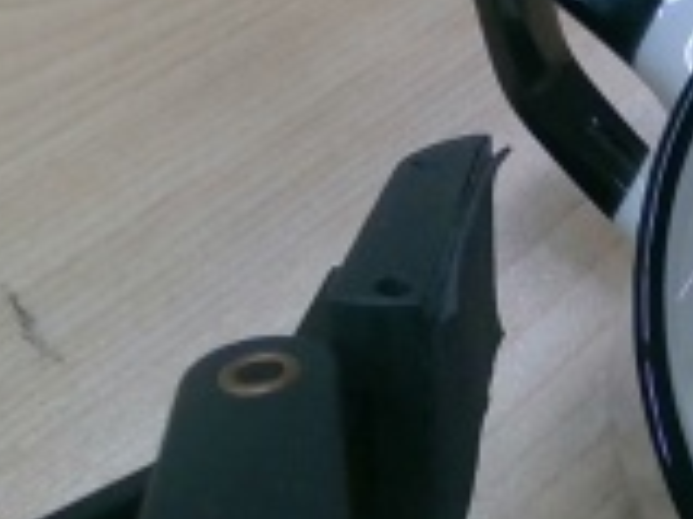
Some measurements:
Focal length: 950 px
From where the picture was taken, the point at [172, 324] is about 7.5 inches away.
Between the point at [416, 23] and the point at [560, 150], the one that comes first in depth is the point at [560, 150].
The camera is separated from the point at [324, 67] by 7.7 inches.
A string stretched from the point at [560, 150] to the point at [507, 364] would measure 1.7 inches.
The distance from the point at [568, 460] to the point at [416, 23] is 3.6 inches.
